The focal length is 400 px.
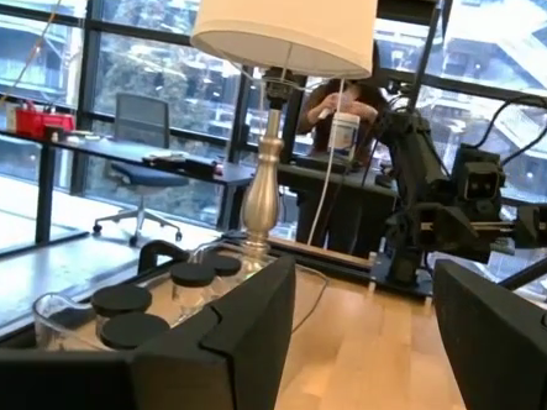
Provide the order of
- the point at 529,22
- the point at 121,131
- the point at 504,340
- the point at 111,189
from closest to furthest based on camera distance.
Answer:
1. the point at 504,340
2. the point at 529,22
3. the point at 121,131
4. the point at 111,189

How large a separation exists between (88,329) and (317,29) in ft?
1.305

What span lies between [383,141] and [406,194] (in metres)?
0.154

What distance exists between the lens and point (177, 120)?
3921 mm

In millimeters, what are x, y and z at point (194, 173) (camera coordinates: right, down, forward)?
(-404, -165, 2168)

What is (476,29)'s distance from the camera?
301.0cm

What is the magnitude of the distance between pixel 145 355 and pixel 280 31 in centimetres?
47.7

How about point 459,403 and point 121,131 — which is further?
point 121,131

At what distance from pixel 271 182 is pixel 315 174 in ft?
2.179

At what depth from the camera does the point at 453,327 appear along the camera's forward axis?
0.283 feet

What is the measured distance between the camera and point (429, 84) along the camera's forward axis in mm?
3119

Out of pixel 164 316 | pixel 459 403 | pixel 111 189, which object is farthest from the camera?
pixel 111 189

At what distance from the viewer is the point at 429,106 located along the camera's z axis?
313.3 cm

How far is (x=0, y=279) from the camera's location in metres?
2.372

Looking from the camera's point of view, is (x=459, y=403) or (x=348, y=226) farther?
(x=348, y=226)

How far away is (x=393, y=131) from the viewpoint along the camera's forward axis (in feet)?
2.588

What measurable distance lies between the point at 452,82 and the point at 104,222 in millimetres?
3012

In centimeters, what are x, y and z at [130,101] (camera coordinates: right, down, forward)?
(-119.4, -87.4, 355.8)

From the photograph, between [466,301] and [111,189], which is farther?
[111,189]

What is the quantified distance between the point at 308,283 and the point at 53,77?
13.835ft

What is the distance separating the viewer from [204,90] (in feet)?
12.542

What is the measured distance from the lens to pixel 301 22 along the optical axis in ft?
1.557

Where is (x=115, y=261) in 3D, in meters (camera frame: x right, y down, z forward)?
(-1.061, 0.383, 2.875)
